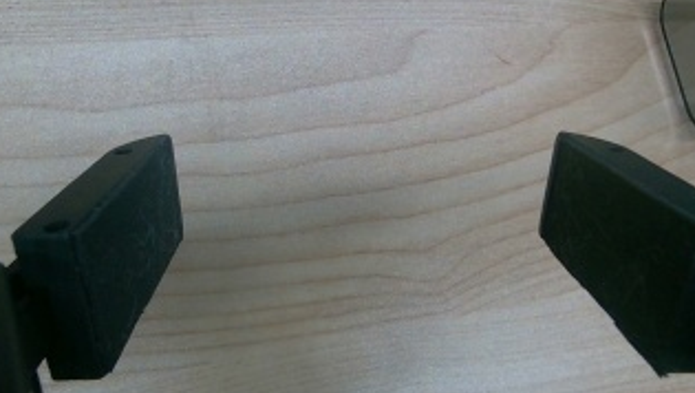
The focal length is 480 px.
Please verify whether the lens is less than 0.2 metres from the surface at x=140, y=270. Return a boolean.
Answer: true
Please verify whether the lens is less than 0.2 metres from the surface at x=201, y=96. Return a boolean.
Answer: true
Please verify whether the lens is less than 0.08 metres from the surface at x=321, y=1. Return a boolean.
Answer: false
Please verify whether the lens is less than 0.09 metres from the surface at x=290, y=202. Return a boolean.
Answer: false
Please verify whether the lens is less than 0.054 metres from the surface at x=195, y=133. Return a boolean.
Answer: false
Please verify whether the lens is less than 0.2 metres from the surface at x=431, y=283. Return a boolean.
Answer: true
